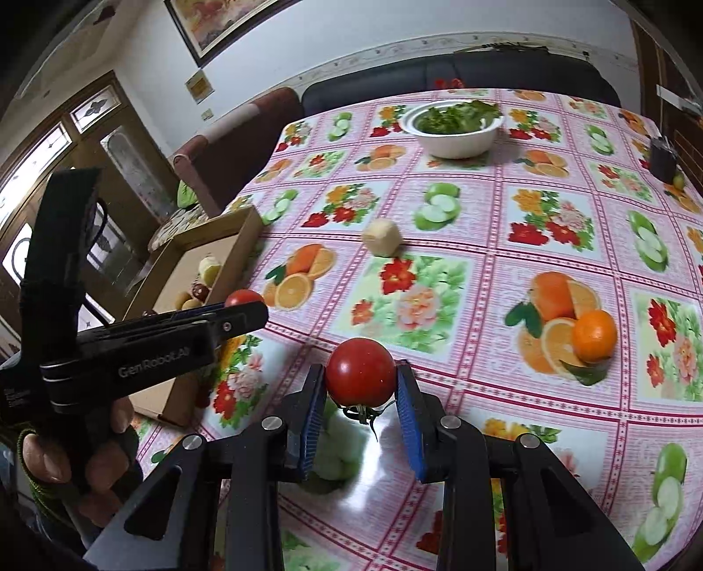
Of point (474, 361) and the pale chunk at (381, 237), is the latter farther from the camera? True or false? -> True
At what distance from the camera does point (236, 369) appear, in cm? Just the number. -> 22.7
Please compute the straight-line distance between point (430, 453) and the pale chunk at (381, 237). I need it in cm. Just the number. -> 19.3
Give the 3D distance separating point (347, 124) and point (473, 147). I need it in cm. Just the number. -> 29.6
